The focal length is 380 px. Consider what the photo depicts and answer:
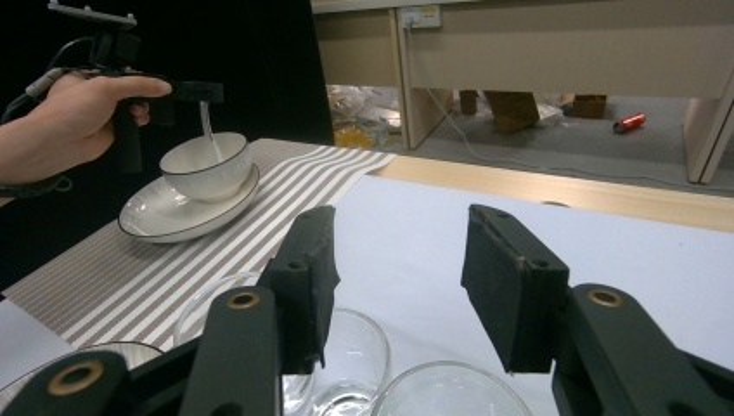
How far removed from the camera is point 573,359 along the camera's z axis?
0.213ft

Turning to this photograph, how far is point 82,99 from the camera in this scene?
0.367 meters

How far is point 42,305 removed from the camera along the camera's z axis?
1.331 ft

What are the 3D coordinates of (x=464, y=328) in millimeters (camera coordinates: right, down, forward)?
(78, 95, 299)

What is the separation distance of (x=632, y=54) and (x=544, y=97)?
77.3cm

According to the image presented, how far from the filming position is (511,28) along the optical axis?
4.743 feet

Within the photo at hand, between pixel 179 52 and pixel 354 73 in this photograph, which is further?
pixel 354 73

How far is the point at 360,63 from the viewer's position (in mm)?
1877

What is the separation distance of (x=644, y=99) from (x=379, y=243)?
2.350 m

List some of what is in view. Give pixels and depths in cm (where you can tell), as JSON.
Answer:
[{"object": "white bowl", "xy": [208, 170], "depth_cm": 45.0}, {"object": "spoon", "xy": [208, 125]}, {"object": "white saucer", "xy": [172, 215], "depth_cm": 50.6}]

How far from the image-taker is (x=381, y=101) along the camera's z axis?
2507 mm

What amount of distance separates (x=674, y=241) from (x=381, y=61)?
166.4 cm

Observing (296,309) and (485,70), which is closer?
(296,309)

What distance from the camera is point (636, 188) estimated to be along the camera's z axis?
44.1 centimetres

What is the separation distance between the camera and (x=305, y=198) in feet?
1.627

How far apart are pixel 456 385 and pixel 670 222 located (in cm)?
34.5

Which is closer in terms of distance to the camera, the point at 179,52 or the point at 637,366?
the point at 637,366

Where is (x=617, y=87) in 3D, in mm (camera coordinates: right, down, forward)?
(936, -453, 1398)
